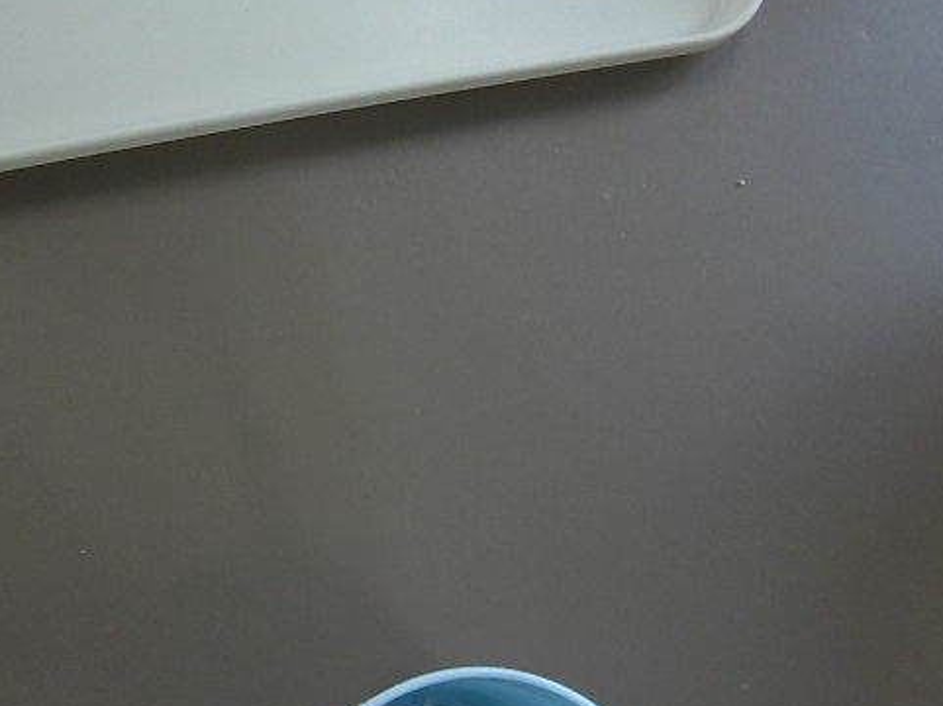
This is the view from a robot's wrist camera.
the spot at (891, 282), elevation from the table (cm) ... 0
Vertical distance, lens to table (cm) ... 26
